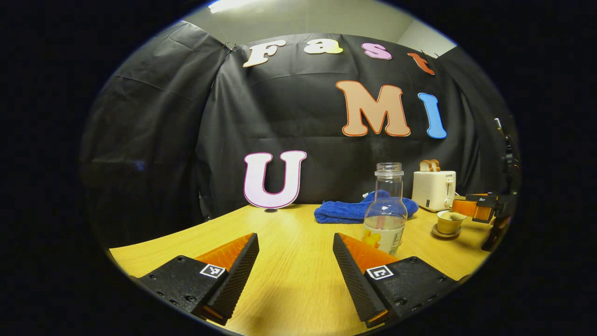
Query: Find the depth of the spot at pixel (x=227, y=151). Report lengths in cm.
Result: 61.9 cm
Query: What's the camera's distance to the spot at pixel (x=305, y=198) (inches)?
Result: 25.2 in
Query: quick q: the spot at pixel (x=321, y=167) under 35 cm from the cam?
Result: no
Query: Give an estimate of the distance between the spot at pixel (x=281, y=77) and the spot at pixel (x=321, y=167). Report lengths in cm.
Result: 53.9 cm
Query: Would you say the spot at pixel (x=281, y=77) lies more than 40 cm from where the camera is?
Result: yes
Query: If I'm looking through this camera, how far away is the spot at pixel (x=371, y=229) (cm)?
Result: 16.0 cm
